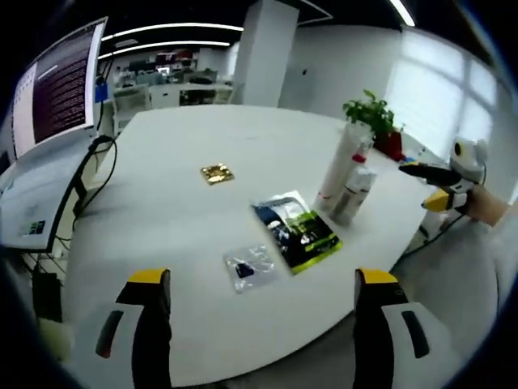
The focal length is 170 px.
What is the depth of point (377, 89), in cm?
176.2
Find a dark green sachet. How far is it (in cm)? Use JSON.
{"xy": [296, 229], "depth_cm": 29.3}
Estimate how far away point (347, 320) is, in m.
0.176
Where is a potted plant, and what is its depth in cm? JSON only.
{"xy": [368, 113], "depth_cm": 81.4}
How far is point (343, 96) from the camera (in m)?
2.309
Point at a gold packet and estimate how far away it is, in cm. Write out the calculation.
Position in the image: (217, 173)
Edges: (203, 177), (230, 170)
Apparent size = sqrt((230 - 203)**2 + (177 - 170)**2) = 28 px
True size ~ 6.7 cm
Depth = focal length * true size / apparent size = 170 * 6.7 / 28 = 40.7 cm
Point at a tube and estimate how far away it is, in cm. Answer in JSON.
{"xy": [338, 166], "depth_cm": 29.0}
